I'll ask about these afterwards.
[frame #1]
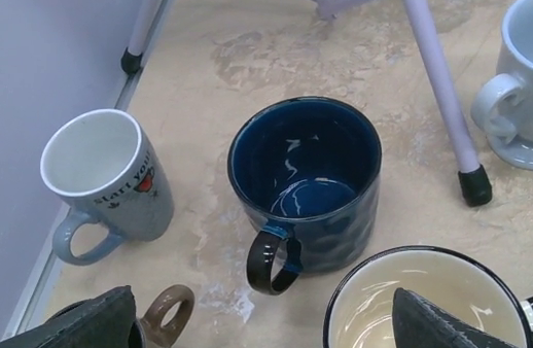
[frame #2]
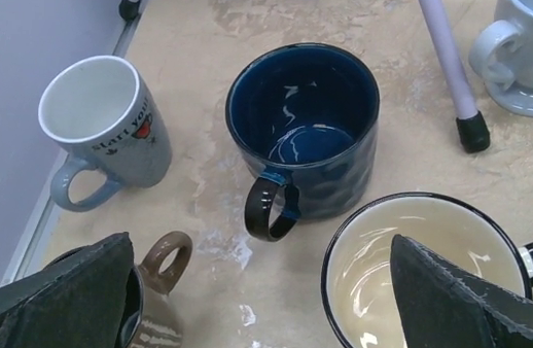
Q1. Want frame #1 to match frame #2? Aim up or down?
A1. down

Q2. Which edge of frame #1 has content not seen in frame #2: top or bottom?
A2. top

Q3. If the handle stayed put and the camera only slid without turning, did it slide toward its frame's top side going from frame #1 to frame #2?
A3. no

